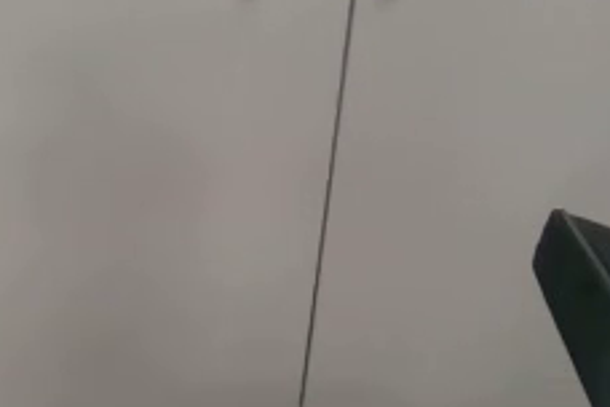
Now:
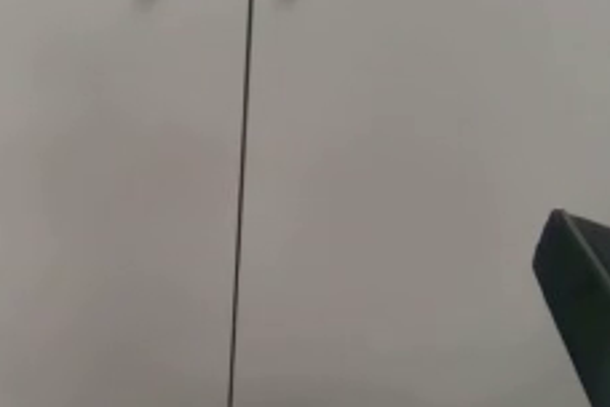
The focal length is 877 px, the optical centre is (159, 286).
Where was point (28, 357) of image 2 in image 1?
[105, 349]
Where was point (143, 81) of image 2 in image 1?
[242, 73]
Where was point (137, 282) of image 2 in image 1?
[220, 273]
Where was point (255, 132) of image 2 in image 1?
[349, 123]
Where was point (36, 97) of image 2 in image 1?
[134, 89]
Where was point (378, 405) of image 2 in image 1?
[448, 396]
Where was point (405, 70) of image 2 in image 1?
[501, 62]
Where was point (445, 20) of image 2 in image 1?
[545, 11]
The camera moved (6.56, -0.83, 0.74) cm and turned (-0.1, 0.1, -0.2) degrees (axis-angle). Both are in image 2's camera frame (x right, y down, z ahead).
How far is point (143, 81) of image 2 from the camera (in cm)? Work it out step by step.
Same point in image 1: (242, 73)
Lens distortion: small
With the camera's turn undone = (242, 73) rotated by (0.1, -0.1, 0.2) degrees = (241, 72)
Parallax in x = 241 - 143 = 98 px
Pixels from centre = 241 - 159 = 82 px
Depth = (focal length * move right - pixels from centre * move ahead) / parallax = (877 * 6.56 - 82 * 0.74) / 98 = (5753.12 - 60.68) / 98 = 5692.44 / 98 = 58.1 cm
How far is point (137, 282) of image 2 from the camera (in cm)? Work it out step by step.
Same point in image 1: (220, 273)
Lens distortion: small
With the camera's turn undone = (220, 273) rotated by (0.1, -0.1, 0.2) degrees = (219, 272)
Parallax in x = 219 - 137 = 82 px
Pixels from centre = 219 - 159 = 60 px
Depth = (focal length * move right - pixels from centre * move ahead) / parallax = (877 * 6.56 - 60 * 0.74) / 82 = (5753.12 - 44.4) / 82 = 5708.72 / 82 = 69.6 cm
